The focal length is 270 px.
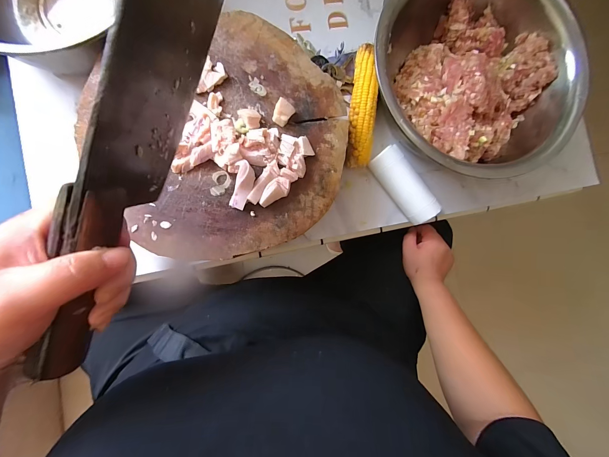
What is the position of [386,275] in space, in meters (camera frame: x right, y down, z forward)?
(0.144, 0.083, 0.478)

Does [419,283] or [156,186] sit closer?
[156,186]

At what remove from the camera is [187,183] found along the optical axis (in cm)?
31.7

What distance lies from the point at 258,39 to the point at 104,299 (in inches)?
13.11

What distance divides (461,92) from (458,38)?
0.129m

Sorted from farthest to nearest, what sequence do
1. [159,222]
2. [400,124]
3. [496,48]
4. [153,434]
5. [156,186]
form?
[496,48] → [400,124] → [159,222] → [156,186] → [153,434]

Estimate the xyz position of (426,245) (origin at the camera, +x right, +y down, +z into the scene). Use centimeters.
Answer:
(19.9, 2.8, 44.0)

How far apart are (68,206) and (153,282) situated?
1.363ft

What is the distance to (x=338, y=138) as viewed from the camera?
1.123 feet

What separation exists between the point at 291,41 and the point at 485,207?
16.18 inches

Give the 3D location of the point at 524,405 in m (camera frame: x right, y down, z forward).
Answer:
(0.254, 0.205, 0.312)

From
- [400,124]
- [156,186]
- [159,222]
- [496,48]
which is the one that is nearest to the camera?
[156,186]

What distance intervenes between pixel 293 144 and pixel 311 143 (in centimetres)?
2.6

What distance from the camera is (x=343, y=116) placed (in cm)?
34.3

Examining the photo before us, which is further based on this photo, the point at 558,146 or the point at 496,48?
the point at 496,48

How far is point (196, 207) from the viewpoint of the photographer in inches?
12.45

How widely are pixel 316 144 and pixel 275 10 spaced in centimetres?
26.8

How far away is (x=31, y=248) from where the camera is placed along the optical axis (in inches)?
5.57

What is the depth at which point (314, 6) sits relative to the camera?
1.442 feet

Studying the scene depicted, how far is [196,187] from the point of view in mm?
318

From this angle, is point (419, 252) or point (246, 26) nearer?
point (246, 26)

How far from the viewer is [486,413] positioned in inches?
12.76

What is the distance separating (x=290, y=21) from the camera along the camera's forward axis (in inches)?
17.05
